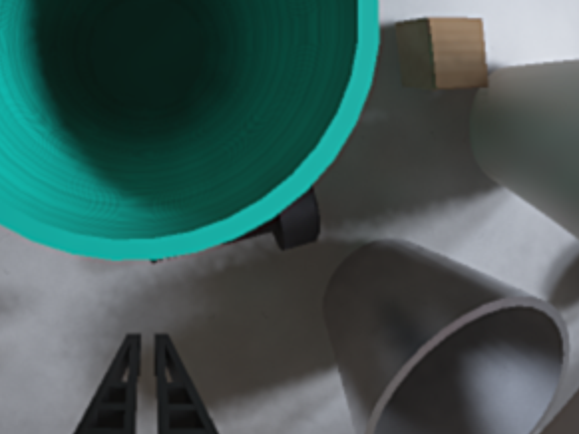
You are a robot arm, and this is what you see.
farther from camera (the cube @ 442,52 vs the cup @ 110,0)	The cube.
viewer distance to the point at 128,40	15 cm.
the point at 245,26 vs the point at 528,285 closest	The point at 245,26.
the point at 28,287 camera range	17 cm.
measured distance the point at 128,40 to the cube @ 442,52	11 cm.
the point at 42,259 z distance from camera	17 cm.
